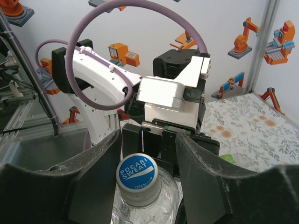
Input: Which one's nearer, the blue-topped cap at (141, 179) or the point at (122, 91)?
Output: The blue-topped cap at (141, 179)
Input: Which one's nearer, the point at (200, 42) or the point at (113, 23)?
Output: The point at (200, 42)
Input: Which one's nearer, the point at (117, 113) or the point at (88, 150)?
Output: The point at (88, 150)
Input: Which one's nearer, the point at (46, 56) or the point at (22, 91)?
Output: The point at (46, 56)
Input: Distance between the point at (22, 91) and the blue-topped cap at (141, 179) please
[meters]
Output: 1.340 m
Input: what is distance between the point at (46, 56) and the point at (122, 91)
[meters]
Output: 0.588 m
